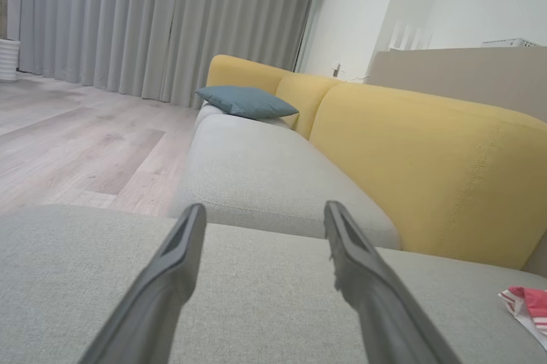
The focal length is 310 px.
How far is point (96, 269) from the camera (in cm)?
33.3
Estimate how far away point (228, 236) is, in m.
0.468
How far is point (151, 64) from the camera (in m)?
3.456
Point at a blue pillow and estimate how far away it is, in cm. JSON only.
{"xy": [246, 102], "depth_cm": 173.4}
